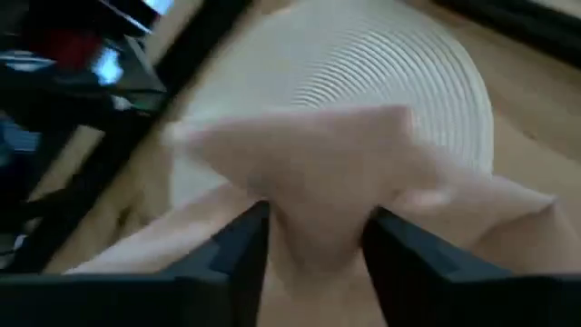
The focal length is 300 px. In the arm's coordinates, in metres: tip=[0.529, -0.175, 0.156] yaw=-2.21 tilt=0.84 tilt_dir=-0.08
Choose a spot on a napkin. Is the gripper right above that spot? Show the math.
Napkin: at (318, 213)
Where the gripper would land: (319, 215)
Error right in the picture ≈ 0.001 m
Error up in the picture ≈ 0.000 m
Picture right, in the arm's axes = (cos(yaw), sin(yaw)) = (cos(-2.21), sin(-2.21)) = (-0.597, -0.803)
Picture up, in the arm's axes = (-sin(yaw), cos(yaw)) = (0.803, -0.597)
Move = error right × picture right + error up × picture up = 0.001 × (-0.597, -0.803) + 0.000 × (0.803, -0.597) = (-0.001, -0.001) m
Goal = tip + move = (0.529, -0.175) + (-0.001, -0.001) = (0.528, -0.176) m
Distance to move = √((-0.001)² + (-0.001)²) = 0.001 m
Lined up (within 0.02 m)? 0.001 < 0.02, so yes
